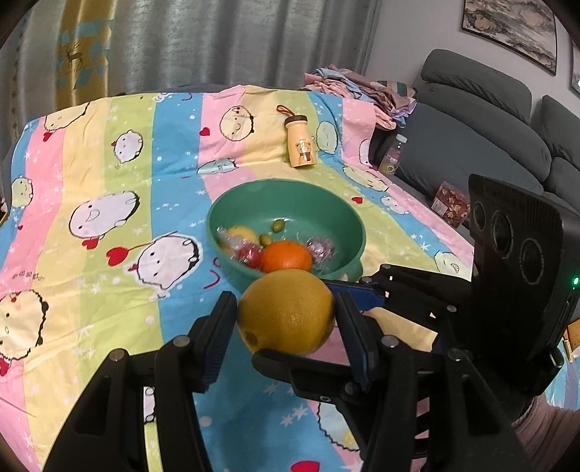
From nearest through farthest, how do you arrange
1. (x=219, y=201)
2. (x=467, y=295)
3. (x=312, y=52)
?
(x=467, y=295) → (x=219, y=201) → (x=312, y=52)

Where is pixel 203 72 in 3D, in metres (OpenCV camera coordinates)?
(-0.350, -0.665, 0.721)

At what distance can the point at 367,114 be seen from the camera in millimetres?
678

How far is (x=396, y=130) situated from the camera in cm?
73.9

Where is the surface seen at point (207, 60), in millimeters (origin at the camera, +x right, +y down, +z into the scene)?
(-333, -714, 695)

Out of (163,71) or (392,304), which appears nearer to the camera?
(392,304)

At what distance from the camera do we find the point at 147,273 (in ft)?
0.906

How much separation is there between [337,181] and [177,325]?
0.504 meters

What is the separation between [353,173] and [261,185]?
0.411m

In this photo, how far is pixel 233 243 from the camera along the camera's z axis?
0.264 meters

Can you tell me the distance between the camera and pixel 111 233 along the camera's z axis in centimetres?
31.3

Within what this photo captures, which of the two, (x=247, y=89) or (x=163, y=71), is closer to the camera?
(x=247, y=89)

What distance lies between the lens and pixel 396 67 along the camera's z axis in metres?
0.996

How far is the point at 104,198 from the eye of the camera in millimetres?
377

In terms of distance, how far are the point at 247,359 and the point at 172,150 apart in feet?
1.597

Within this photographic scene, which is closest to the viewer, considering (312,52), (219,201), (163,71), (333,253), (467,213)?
(219,201)

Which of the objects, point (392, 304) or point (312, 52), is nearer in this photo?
point (392, 304)

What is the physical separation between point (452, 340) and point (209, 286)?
27.2 cm

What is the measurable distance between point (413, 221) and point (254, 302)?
525mm

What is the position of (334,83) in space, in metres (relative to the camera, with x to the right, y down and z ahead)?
(0.162, -0.551, 0.693)

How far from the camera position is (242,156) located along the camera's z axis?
57.4 centimetres

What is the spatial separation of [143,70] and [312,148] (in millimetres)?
726

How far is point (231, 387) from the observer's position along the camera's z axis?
18.8cm
